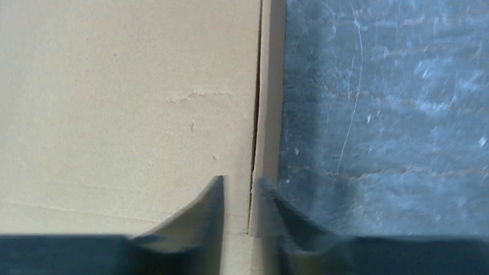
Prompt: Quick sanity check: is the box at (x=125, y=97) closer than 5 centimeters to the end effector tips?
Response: no

